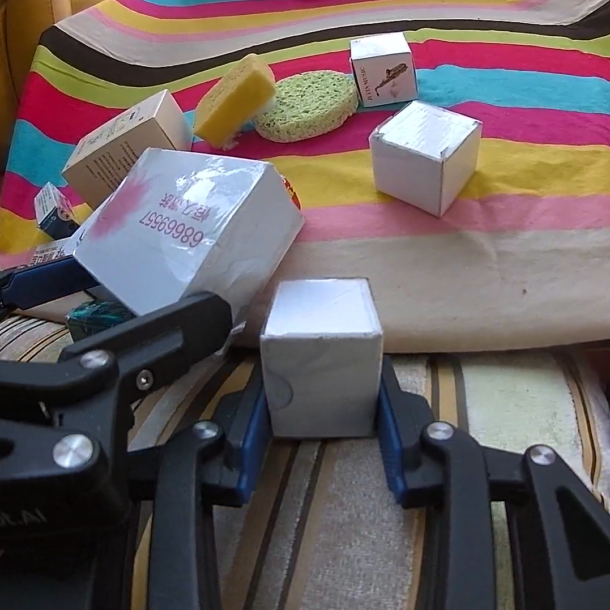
<question>How far away from the viewer does the small white cube box sit?</question>
<answer>3.6 in or so.</answer>
<question>Does the small white cube box surpass 0.69 in in width?</question>
<answer>yep</answer>
<question>Longest visible extent of the small white cube box?</question>
<answer>2.1 in, roughly.</answer>
<question>Estimate depth: the striped cushion.</question>
<answer>2.9 in or so.</answer>
